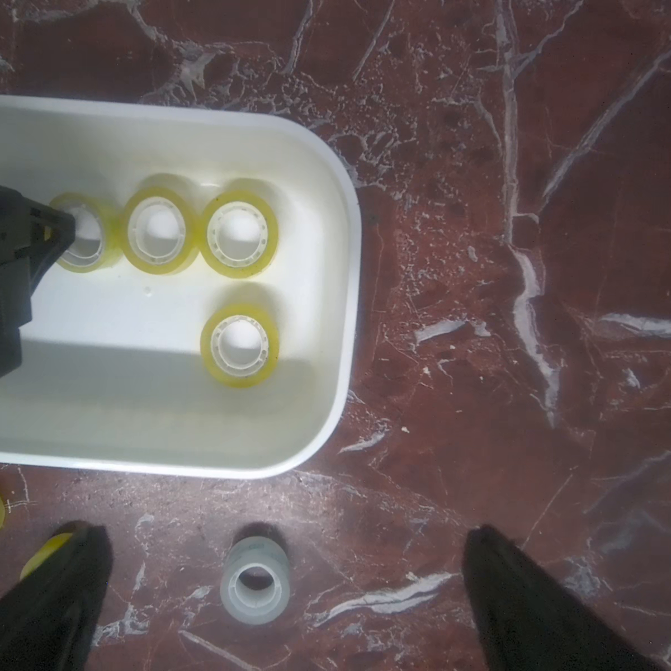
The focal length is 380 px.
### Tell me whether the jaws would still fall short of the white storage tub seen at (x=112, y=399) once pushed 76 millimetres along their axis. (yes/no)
yes

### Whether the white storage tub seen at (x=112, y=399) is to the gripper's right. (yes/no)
no

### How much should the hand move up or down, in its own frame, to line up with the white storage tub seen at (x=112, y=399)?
down 60 millimetres

